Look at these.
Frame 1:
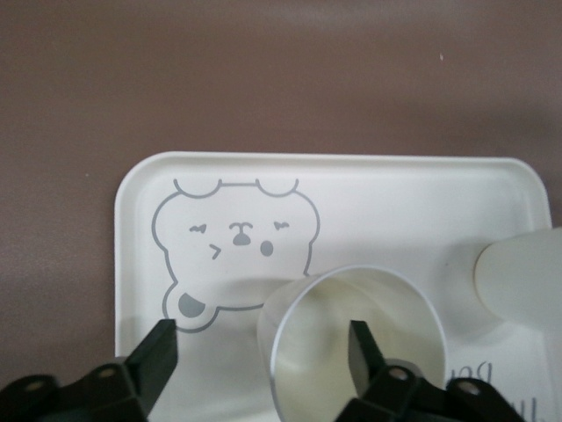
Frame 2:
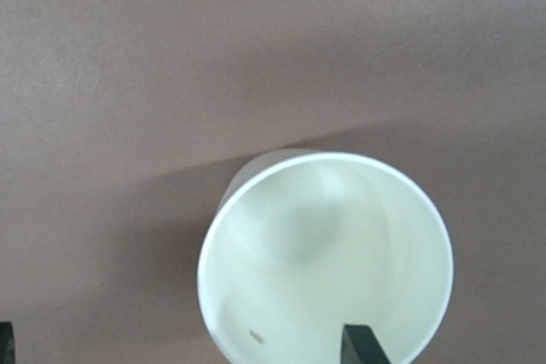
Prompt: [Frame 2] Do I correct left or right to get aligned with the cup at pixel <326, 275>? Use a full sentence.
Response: Aligning the TCP with the cup at pixel <326, 275> requires a shift to the right.

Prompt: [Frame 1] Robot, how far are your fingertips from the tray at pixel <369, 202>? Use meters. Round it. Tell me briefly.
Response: Distance from the fingertips to the tray at pixel <369, 202>: 0.12m.

